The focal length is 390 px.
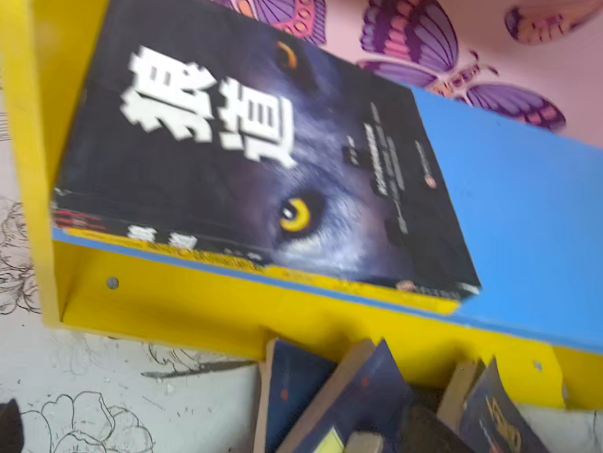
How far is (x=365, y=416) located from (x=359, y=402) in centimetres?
1.1

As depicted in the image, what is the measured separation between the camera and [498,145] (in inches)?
14.99

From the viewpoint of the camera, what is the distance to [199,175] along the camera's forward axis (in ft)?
0.565

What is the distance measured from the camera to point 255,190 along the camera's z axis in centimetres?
18.7

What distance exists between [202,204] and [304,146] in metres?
0.076

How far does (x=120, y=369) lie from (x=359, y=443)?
176mm

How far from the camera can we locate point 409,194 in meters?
0.245

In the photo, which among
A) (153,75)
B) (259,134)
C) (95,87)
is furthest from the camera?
(259,134)

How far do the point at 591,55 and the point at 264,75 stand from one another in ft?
1.793

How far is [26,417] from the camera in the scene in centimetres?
23.4

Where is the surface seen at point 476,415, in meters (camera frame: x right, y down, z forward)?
(0.113, 0.119, 0.308)

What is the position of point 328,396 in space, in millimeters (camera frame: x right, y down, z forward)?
(16, 114, 301)

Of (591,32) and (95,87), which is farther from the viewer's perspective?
(591,32)

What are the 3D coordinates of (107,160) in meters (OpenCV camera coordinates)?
(-0.080, -0.025, 0.148)

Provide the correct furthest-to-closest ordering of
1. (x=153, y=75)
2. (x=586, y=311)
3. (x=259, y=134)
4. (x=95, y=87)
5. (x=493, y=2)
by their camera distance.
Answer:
(x=493, y=2)
(x=586, y=311)
(x=259, y=134)
(x=153, y=75)
(x=95, y=87)

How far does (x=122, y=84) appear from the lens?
161 millimetres

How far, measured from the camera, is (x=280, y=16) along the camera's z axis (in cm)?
50.0

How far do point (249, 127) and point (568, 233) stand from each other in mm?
277

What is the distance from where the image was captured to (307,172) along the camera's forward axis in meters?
0.211

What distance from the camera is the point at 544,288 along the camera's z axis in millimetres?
306

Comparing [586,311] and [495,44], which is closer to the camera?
[586,311]

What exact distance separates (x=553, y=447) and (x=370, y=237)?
0.353 metres

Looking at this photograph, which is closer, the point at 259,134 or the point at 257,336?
the point at 259,134
